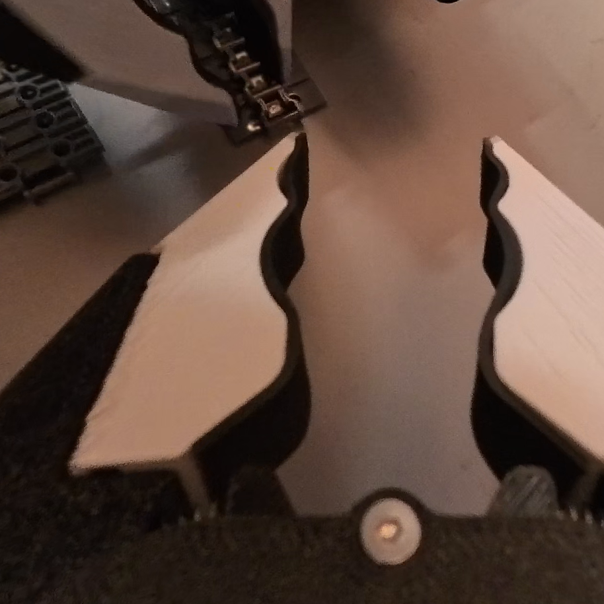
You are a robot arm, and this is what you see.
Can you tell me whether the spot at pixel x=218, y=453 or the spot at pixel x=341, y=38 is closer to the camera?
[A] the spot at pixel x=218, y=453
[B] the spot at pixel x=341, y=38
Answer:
A
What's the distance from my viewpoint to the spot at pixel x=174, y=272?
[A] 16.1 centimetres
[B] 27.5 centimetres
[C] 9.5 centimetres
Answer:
C
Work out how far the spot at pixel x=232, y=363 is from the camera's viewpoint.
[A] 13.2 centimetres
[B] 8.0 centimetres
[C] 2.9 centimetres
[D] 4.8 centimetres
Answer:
B
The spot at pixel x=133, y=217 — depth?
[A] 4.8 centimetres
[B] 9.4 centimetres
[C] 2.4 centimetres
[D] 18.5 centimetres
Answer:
D
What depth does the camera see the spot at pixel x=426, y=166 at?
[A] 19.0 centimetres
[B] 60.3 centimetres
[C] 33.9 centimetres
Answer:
A
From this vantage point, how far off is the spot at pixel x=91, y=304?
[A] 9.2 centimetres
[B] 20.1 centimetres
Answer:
A
